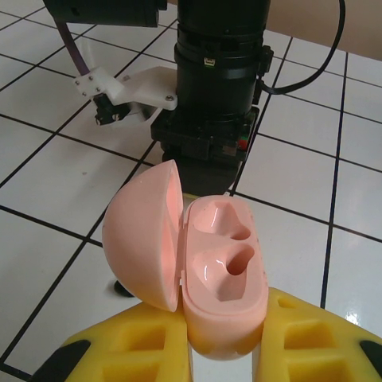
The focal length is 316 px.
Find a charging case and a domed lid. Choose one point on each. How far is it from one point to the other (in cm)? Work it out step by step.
Charging case: pixel (224, 287), depth: about 7.9 cm
Domed lid: pixel (146, 234), depth: about 6.5 cm
Offset in the image plane: about 2.3 cm
Depth offset = 7.9 - 6.5 = 1.4 cm
Straight-line distance = sqrt(offset in the image plane^2 + depth offset^2) = sqrt(2.3^2 + 1.4^2) = 2.7 cm
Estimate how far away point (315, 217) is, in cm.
30.7
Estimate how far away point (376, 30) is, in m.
0.571
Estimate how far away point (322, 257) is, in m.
0.279
